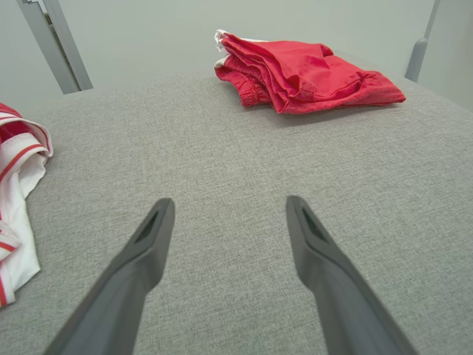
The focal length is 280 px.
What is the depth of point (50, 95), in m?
0.697
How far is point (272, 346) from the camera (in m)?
0.151
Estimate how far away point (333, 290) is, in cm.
7.0
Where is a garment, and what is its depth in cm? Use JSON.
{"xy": [288, 74], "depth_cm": 26.0}
